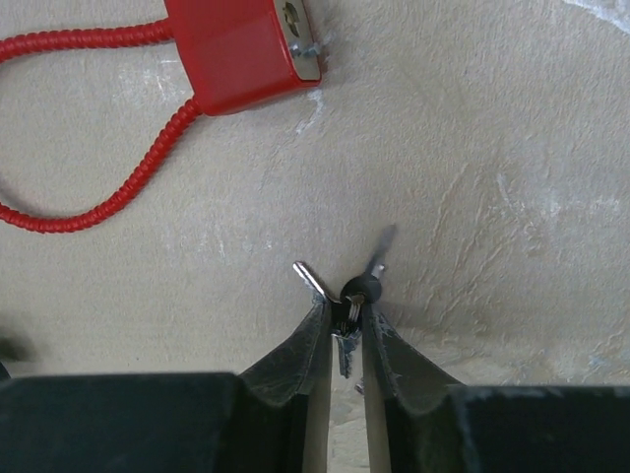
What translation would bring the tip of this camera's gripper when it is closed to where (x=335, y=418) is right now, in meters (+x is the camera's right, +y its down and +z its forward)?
(-0.003, 0.046, 0.026)

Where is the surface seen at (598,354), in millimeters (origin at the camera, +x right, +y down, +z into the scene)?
(96, 40, 134)

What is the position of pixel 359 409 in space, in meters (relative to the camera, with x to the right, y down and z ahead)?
(0.018, 0.069, 0.169)

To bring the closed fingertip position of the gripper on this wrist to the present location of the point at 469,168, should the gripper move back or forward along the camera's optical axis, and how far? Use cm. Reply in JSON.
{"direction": "back", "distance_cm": 2.5}

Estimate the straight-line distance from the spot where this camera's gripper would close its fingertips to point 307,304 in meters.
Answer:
0.017

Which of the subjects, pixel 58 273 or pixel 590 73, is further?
pixel 58 273

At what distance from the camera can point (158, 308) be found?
174 mm

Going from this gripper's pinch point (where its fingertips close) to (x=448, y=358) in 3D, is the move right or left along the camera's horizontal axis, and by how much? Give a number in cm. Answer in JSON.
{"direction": "right", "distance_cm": 3.6}

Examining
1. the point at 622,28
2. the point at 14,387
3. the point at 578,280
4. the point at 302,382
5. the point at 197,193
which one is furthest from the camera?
the point at 197,193

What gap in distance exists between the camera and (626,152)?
0.110 m

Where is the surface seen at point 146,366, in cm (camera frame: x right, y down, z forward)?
(-7.2, 5.6, 18.9)

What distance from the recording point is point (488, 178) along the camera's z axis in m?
0.123

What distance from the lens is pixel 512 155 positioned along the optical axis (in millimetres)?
118

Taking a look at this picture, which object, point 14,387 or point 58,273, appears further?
point 58,273

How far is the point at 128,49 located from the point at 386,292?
112mm

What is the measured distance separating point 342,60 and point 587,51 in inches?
2.55

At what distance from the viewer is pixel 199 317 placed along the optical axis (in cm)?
17.1

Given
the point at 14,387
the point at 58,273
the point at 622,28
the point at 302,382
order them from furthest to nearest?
the point at 58,273 > the point at 622,28 > the point at 302,382 > the point at 14,387

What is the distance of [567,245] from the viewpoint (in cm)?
12.4

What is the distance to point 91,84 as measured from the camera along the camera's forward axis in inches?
5.66

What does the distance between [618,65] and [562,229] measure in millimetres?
46

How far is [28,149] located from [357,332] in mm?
133

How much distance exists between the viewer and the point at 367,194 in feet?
0.440

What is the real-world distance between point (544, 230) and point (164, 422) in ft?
0.405

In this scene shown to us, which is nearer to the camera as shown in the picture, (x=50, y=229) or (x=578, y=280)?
(x=578, y=280)

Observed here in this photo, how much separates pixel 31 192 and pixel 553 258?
18.5cm

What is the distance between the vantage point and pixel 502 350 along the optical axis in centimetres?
14.3
